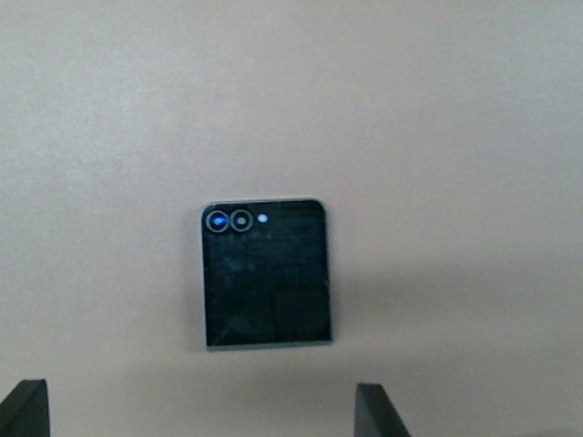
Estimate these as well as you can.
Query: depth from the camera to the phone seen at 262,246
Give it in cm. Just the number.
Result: 29.6
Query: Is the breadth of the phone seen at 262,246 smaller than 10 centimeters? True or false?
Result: True
